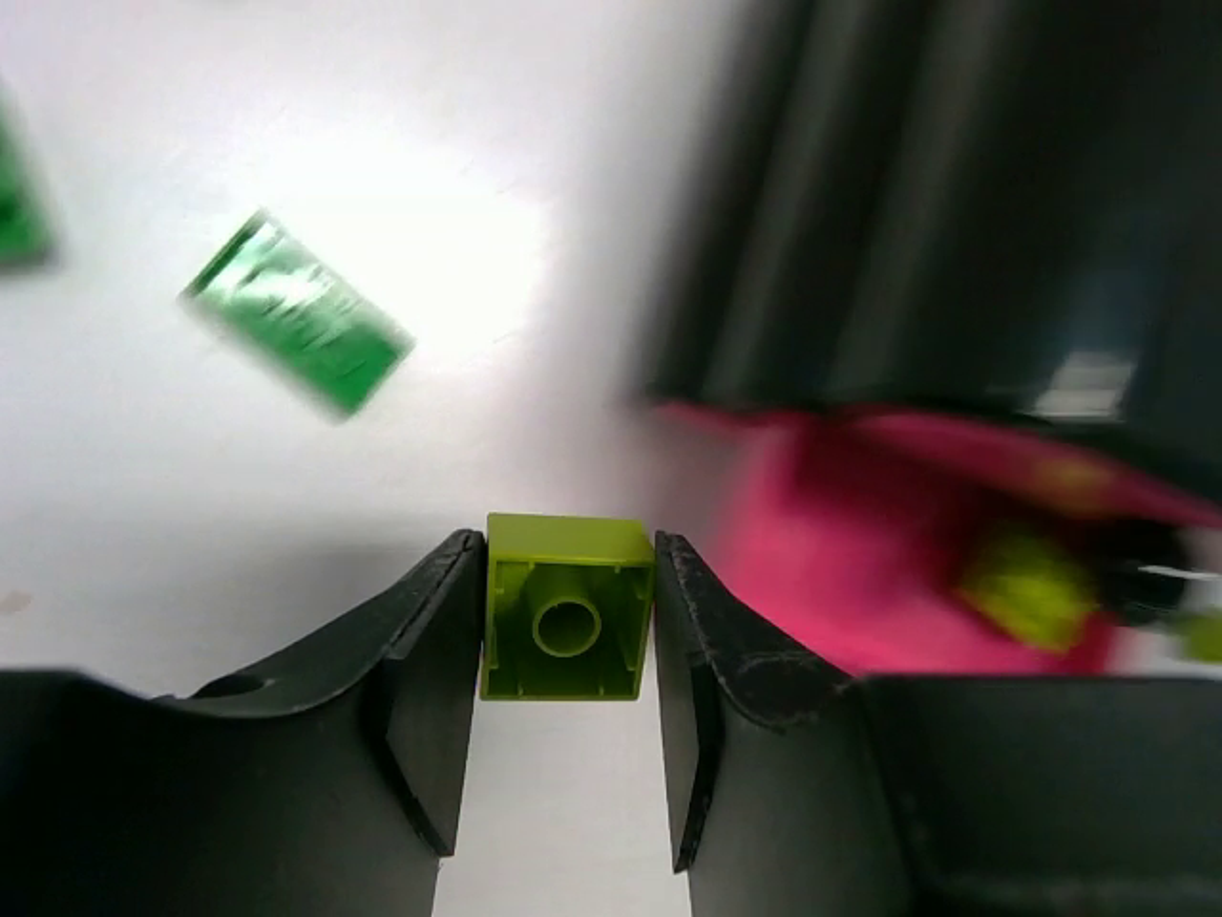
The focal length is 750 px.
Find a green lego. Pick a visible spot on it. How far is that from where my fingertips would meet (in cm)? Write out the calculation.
Where the fingertips would meet: at (569, 550), depth ≈ 14.9 cm
Green lego: at (569, 581), depth ≈ 13.5 cm
Forward = object depth − fingertip depth = 13.5 − 14.9 = -1.4 cm
Right of the fingertips ≈ 0.1 cm
Down from the fingertips ≈ 0.4 cm
Distance = √(forward² + right² + down²) = √((-1.4)² + 0.1² + 0.4²) = 1.5 cm
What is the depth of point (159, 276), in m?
0.244
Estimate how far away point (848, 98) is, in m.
0.202
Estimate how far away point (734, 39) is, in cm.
31.4
